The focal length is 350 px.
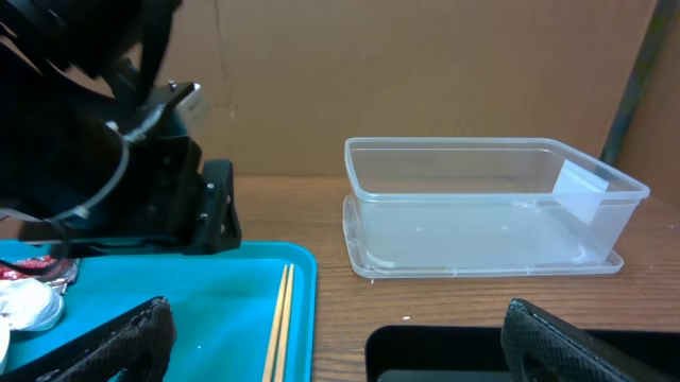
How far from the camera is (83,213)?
0.174 metres

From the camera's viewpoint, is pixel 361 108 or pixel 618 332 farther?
pixel 361 108

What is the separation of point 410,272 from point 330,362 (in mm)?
142

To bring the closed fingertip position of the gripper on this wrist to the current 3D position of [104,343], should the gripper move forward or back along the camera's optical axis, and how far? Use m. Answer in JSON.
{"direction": "back", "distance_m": 0.027}

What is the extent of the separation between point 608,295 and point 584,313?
0.167 ft

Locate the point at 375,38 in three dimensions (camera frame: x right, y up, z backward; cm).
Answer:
(6.1, 23.7, -54.0)

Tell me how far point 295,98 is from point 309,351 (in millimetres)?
415

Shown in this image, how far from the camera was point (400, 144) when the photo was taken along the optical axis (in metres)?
0.489

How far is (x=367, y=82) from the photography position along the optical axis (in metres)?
0.569

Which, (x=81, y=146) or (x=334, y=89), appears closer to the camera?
(x=81, y=146)

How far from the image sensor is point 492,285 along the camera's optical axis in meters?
0.380

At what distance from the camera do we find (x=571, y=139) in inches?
24.58

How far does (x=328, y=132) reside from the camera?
606 millimetres

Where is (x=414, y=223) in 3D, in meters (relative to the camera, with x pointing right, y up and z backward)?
(0.082, -0.036, -0.364)

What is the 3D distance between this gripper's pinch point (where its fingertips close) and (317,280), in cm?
28.6

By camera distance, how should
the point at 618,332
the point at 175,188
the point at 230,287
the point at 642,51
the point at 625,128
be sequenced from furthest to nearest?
1. the point at 625,128
2. the point at 642,51
3. the point at 230,287
4. the point at 618,332
5. the point at 175,188

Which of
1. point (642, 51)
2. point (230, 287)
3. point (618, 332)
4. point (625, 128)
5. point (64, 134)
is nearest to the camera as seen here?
point (64, 134)

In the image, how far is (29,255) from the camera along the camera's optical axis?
1.314ft

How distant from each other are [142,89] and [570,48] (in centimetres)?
63.1

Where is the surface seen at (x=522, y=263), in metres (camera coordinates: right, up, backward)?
(0.216, -0.087, -0.400)

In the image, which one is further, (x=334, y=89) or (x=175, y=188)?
(x=334, y=89)

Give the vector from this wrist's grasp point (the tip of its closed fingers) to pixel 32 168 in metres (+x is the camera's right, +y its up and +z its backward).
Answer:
(-0.131, 0.044, -0.052)

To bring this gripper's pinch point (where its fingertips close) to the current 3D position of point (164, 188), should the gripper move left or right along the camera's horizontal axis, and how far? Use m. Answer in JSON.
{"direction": "left", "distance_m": 0.098}

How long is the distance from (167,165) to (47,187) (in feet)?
0.191

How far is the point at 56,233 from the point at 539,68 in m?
0.660

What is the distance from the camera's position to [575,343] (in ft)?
0.221

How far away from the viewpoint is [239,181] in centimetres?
61.9
